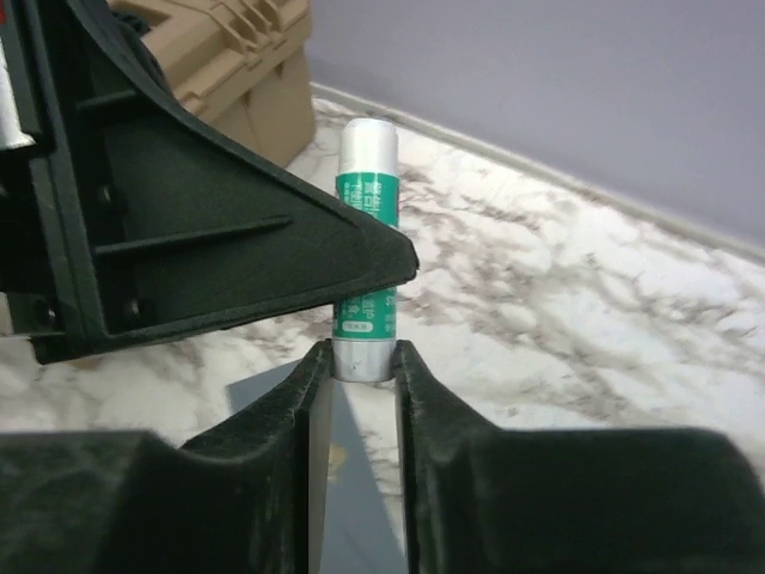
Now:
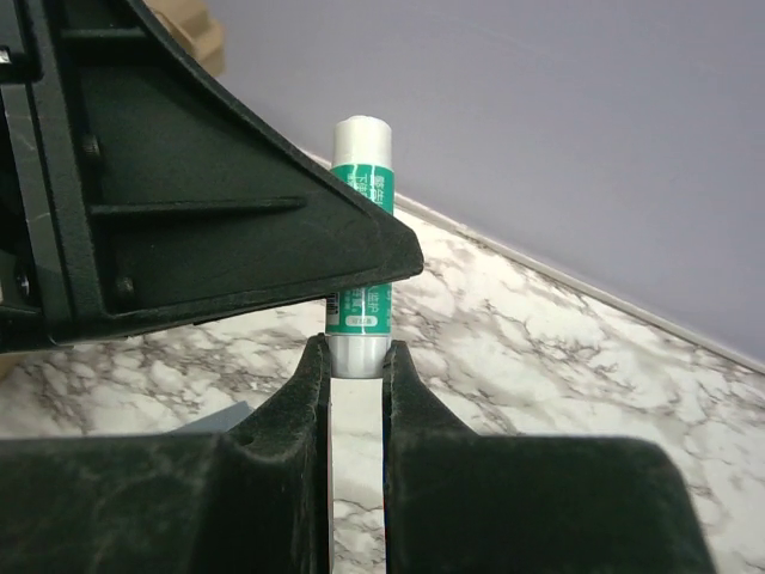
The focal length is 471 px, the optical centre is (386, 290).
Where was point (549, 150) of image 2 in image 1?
[664, 76]
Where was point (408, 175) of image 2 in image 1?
[502, 130]
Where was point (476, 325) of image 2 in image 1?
[575, 282]
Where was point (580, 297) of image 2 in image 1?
[710, 251]
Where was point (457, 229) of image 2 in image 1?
[560, 180]
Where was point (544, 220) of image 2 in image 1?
[663, 163]
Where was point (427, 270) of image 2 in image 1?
[522, 225]
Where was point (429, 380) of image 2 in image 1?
[516, 338]
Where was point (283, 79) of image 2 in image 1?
[376, 41]
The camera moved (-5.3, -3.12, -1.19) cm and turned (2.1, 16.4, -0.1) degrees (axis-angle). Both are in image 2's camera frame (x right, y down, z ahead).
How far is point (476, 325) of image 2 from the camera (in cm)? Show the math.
Match in image 1: (575, 282)
Lens distortion: small
Without the rotation = (575, 282) rotated by (-2.1, -16.4, 0.1) degrees = (431, 300)
Shift in x = 431 − 476 = -45 px
Pixels from centre = 431 − 386 = 45 px
Depth = (focal length × move right − pixels from centre × move ahead) / shift = (471 × (-5.3) − 45 × (-1.19)) / (-45) = (-2496.3 − (-53.55)) / (-45) = -2442.75 / (-45) = 54.3 cm
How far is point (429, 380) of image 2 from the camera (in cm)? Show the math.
Match in image 1: (516, 338)
Lens distortion: small
Without the rotation = (516, 338) rotated by (-2.1, -16.4, 0.1) degrees = (378, 354)
Shift in x = 378 − 429 = -51 px
Pixels from centre = 378 − 386 = -8 px
Depth = (focal length × move right − pixels from centre × move ahead) / shift = (471 × (-5.3) − (-8) × (-1.19)) / (-51) = (-2496.3 − 9.52) / (-51) = -2505.82 / (-51) = 49.1 cm
